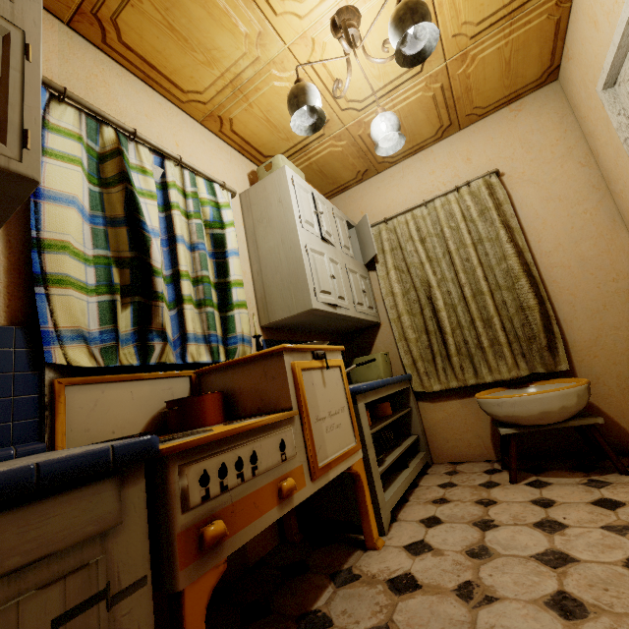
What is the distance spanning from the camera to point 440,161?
3057 millimetres

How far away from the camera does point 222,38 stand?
1.86 metres

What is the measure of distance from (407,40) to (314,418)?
1910 millimetres

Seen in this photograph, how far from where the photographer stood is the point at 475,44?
2195 mm

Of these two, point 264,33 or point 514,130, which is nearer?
point 264,33

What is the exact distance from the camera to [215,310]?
191 cm

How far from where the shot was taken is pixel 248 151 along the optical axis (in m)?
2.74

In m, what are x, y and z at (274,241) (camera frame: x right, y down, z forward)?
(-0.29, -0.54, 2.31)

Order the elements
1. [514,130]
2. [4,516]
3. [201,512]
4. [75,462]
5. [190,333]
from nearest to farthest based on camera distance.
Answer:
[4,516], [75,462], [201,512], [190,333], [514,130]

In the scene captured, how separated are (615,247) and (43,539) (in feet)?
11.1

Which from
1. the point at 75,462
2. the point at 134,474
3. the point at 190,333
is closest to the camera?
the point at 75,462

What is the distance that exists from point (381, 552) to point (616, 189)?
113 inches

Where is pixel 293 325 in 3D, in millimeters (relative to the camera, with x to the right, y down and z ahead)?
(-167, 89, 2482)

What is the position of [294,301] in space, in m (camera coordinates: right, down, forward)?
(-0.14, -0.09, 2.17)

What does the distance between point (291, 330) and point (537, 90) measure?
293cm

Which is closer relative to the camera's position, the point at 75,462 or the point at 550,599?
the point at 75,462

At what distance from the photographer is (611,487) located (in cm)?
176

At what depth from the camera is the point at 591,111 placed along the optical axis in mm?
2264

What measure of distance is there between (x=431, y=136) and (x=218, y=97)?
77.1 inches

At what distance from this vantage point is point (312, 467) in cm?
131

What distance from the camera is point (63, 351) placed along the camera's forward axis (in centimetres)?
118

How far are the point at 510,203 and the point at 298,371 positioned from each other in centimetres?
242

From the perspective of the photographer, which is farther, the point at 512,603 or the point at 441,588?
the point at 441,588
